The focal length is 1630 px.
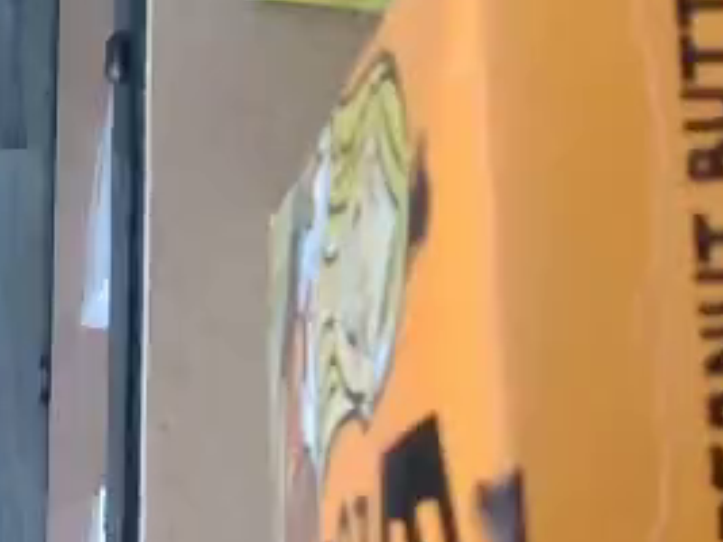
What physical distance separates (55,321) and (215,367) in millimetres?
656

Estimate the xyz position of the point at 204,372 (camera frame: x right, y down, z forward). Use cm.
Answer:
(-2.5, 1.6, 25.6)

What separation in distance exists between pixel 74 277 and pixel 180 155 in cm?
64.7

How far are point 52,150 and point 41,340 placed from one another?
0.377 ft

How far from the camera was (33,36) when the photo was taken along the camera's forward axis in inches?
38.72

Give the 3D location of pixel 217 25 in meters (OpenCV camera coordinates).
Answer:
(-0.023, -0.040, 0.265)

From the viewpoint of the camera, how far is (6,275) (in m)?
0.959

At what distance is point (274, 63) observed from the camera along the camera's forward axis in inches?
10.46

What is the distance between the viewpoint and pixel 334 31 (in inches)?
10.57

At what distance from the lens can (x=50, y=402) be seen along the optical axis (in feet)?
2.916

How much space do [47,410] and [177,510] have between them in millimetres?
715

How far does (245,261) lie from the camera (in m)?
0.260

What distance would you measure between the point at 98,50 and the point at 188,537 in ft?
2.265

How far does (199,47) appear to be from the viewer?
26.4 centimetres

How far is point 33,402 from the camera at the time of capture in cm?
95.0

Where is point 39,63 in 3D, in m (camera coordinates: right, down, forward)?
(-0.195, -0.125, 0.981)

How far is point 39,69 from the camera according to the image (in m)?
0.981
